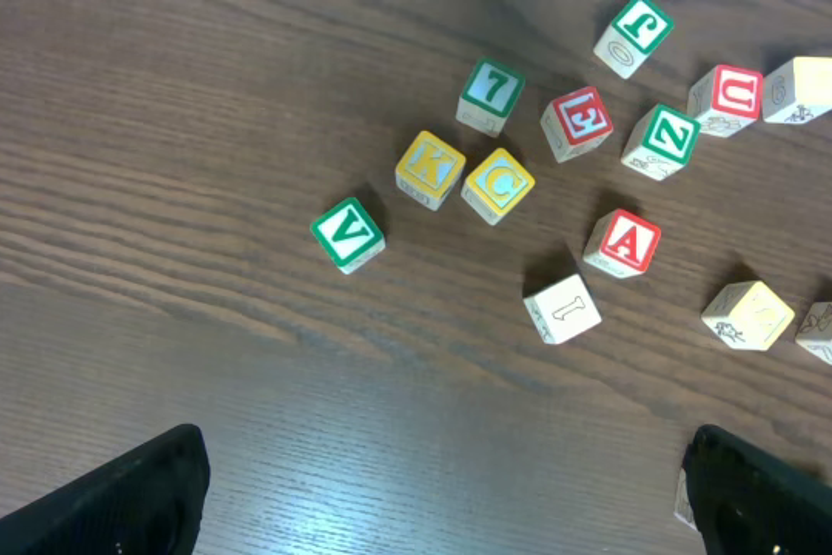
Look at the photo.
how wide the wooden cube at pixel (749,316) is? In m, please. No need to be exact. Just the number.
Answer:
0.04
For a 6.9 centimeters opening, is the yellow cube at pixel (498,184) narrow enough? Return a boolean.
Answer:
true
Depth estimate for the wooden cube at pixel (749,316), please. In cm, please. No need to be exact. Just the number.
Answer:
28
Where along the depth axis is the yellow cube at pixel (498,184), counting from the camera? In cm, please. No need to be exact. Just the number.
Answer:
28
